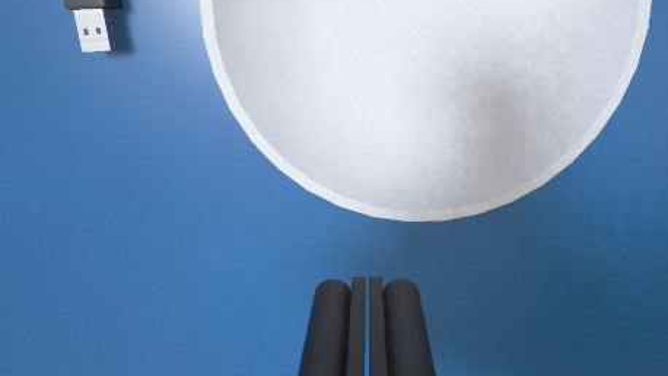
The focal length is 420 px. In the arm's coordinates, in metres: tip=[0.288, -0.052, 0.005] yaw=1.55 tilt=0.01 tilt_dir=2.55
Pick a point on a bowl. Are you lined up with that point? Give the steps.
Bowl: pixel (425, 18)
Spot straight below the gripper: (366, 204)
Gap right in the picture ≈ 0.017 m
Gap up in the picture ≈ 0.060 m
Picture right, in the arm's axes = (cos(yaw), sin(yaw)) = (cos(1.55), sin(1.55)) = (0.021, 1.000)
Picture up, in the arm's axes = (-sin(yaw), cos(yaw)) = (-1.000, 0.021)
Move = gap right * picture right + gap up * picture up = 0.017 * (0.021, 1.000) + 0.060 * (-1.000, 0.021) = (-0.060, 0.018) m
New position = tip + move = (0.288, -0.052) + (-0.060, 0.018) = (0.228, -0.034) m
Distance to move = sqrt((-0.060)^2 + 0.018^2) = 0.063 m
Lined up (within 0.02 m)? 0.063 >= 0.02, so no
